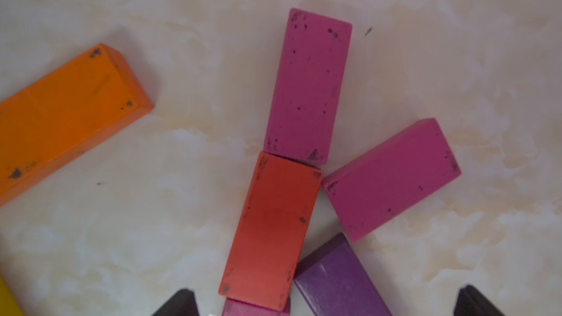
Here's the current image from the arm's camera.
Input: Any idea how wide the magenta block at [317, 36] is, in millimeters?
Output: 28 millimeters
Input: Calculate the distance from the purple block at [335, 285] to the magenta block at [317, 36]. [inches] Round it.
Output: 4 inches
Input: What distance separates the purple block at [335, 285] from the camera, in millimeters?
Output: 133 millimeters
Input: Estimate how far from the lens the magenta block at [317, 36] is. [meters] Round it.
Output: 0.13 meters
